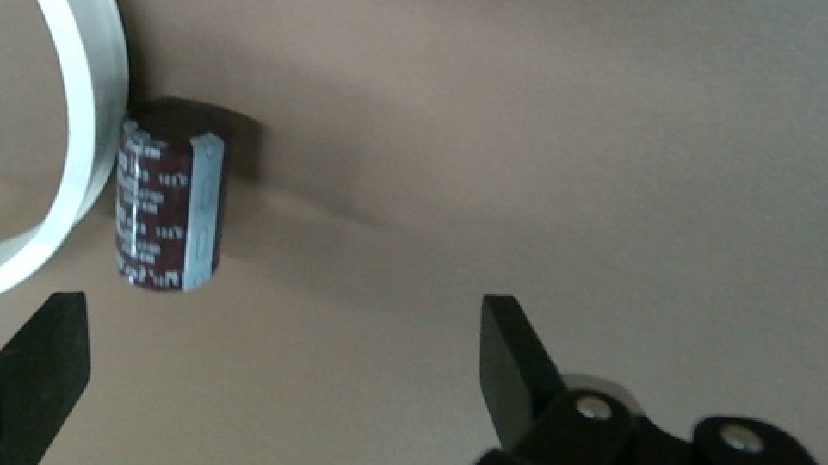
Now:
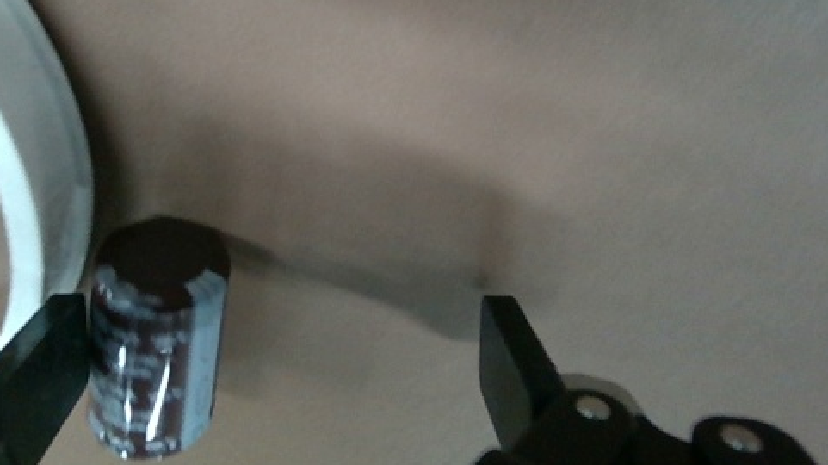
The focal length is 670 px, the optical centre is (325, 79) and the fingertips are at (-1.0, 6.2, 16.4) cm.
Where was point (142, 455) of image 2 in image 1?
[149, 284]
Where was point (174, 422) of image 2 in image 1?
[177, 259]
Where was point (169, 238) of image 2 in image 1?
[184, 110]
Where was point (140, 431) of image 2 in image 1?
[148, 262]
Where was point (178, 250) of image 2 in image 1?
[189, 117]
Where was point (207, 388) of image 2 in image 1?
[207, 239]
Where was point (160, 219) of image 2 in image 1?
[179, 100]
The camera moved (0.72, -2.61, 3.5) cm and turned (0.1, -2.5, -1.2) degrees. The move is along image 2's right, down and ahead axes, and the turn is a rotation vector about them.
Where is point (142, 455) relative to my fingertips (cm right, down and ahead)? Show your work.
Match in image 1: (149, 284)
Lens distortion: small
With the camera's turn undone = (149, 284) rotated by (-0.1, 2.5, 1.2) degrees = (176, 280)
Parallax in y = 280 - 455 = -175 px
Pixels from centre = 280 - 79 = 201 px
Depth = (focal length * move down - pixels from centre * move ahead) / parallax = (670 * (-2.61) - 201 * 3.5) / (-175) = (-1748.7 - 703.5) / (-175) = -2452.2 / (-175) = 14.0 cm
Right of the camera = (x - centre x) * depth / focal length = (142 - 325) * 14.0 / 670 = -3.8 cm
Down from the camera = (y - centre y) * depth / focal length = (455 - 79) * 14.0 / 670 = 7.9 cm
From the fingertips = (right, down, depth) - fingertips = (-3.8, 7.9, 14.0) - (-1.0, 6.2, 16.4) = (-2.8, 1.7, -2.4) cm
If I closed now, would that point be between the fingertips? maybe
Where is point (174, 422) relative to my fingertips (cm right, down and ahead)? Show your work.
Match in image 1: (177, 259)
Lens distortion: small
With the camera's turn undone = (177, 259) rotated by (-0.1, 2.5, 1.2) degrees = (204, 256)
Parallax in y = 256 - 422 = -166 px
Pixels from centre = 256 - 79 = 177 px
Depth = (focal length * move down - pixels from centre * move ahead) / parallax = (670 * (-2.61) - 177 * 3.5) / (-166) = (-1748.7 - 619.5) / (-166) = -2368.2 / (-166) = 14.3 cm
Right of the camera = (x - centre x) * depth / focal length = (174 - 325) * 14.3 / 670 = -3.2 cm
Down from the camera = (y - centre y) * depth / focal length = (422 - 79) * 14.3 / 670 = 7.3 cm
From the fingertips = (right, down, depth) - fingertips = (-3.2, 7.3, 14.3) - (-1.0, 6.2, 16.4) = (-2.2, 1.1, -2.1) cm
If I closed now, would that point be between the fingertips? maybe
